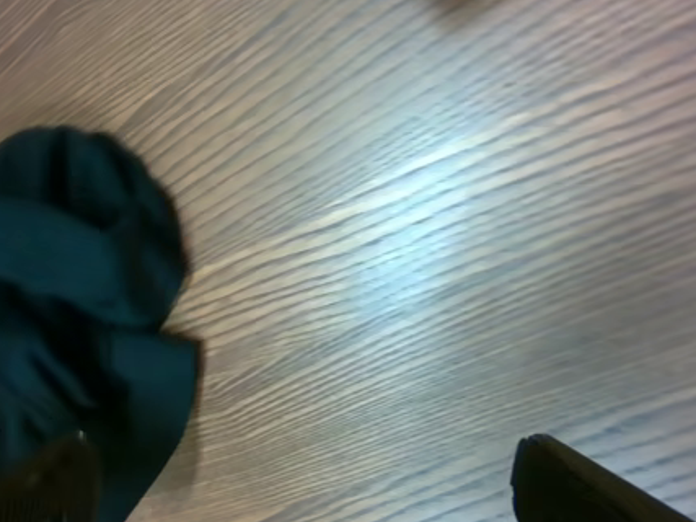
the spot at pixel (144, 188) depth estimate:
34 cm
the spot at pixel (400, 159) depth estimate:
31 cm
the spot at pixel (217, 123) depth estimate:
34 cm
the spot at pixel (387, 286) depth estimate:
31 cm
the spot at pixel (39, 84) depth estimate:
37 cm
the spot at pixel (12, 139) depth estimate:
32 cm
